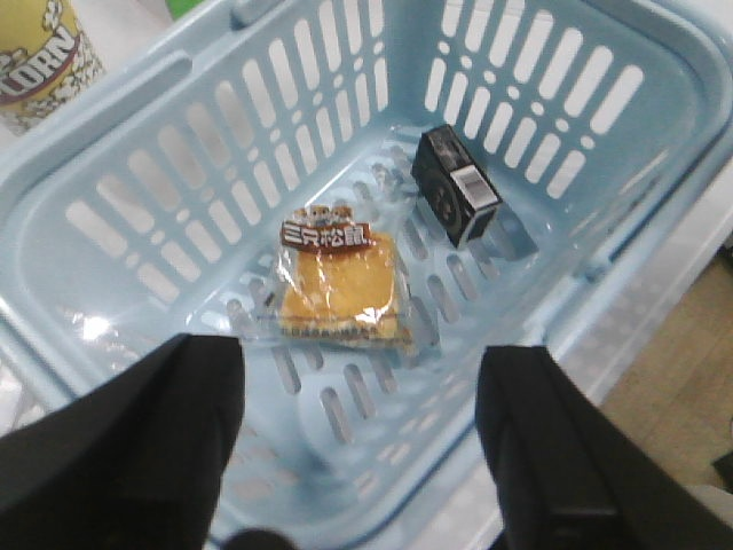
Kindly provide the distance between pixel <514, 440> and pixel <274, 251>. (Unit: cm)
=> 33.8 cm
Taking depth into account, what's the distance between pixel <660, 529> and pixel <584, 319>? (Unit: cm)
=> 14.7 cm
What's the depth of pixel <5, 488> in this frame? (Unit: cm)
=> 6.3 cm
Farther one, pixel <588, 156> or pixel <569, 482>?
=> pixel <588, 156>
